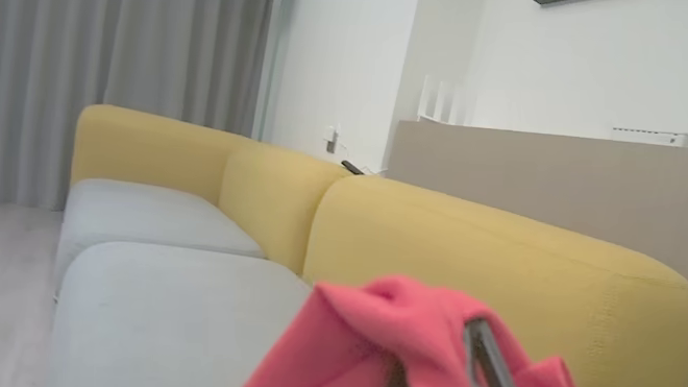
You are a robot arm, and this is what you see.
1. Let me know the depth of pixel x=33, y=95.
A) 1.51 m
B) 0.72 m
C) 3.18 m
C
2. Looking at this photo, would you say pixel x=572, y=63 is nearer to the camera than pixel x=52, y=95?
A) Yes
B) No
A
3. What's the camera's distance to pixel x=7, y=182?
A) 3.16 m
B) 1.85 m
A
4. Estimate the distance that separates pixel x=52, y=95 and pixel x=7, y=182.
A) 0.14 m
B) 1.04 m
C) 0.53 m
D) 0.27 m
C
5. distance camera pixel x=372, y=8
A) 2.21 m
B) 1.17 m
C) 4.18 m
A
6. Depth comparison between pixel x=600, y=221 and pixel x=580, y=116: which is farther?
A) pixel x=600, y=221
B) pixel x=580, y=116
B
